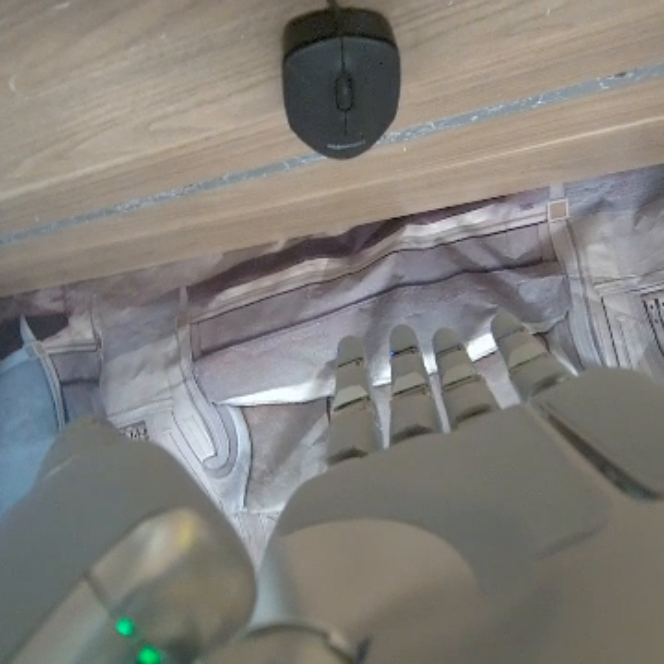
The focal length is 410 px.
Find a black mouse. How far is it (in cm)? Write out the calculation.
Pixel: (342, 63)
Endpoints: (283, 82), (399, 82)
Apparent size = 399 - 283 = 116 px
True size ~ 5.6 cm
Depth = focal length * true size / apparent size = 410 * 5.6 / 116 = 19.8 cm
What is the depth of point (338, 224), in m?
0.577
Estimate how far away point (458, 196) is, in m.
0.527
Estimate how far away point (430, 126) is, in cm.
30.9
